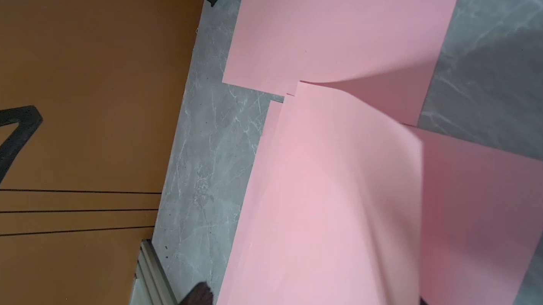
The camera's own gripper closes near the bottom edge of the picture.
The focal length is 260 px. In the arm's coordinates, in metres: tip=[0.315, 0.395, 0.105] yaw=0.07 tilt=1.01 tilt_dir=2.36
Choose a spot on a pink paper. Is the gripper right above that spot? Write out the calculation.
Pink paper: pixel (349, 0)
Going straight down, the gripper lands at: (411, 264)
Offset right in the picture ≈ -0.035 m
Offset up in the picture ≈ 0.196 m
Picture right, in the arm's axes = (cos(yaw), sin(yaw)) = (cos(0.07), sin(0.07)) = (0.998, 0.070)
Picture up, in the arm's axes = (-sin(yaw), cos(yaw)) = (-0.070, 0.998)
Move = offset right · picture right + offset up · picture up = -0.035 · (0.998, 0.070) + 0.196 · (-0.070, 0.998) = (-0.049, 0.193) m
Goal = tip + move = (0.315, 0.395) + (-0.049, 0.193) = (0.266, 0.588) m
Distance to move = √((-0.049)² + 0.193²) = 0.199 m
Lined up (within 0.02 m)? 0.199 ≥ 0.02, so no
